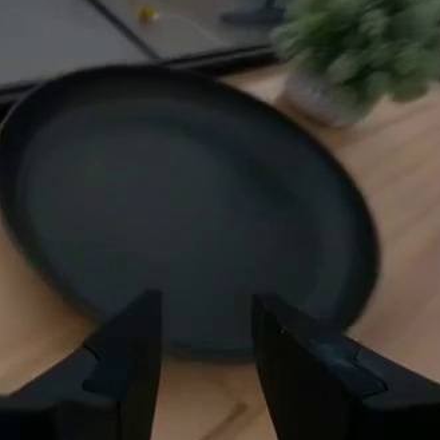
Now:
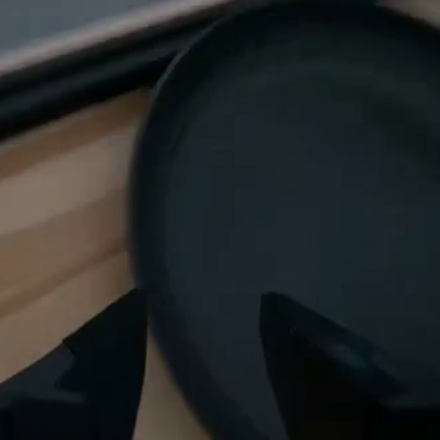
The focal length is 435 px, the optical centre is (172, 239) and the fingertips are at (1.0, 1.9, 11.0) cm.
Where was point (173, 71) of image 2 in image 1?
[18, 106]
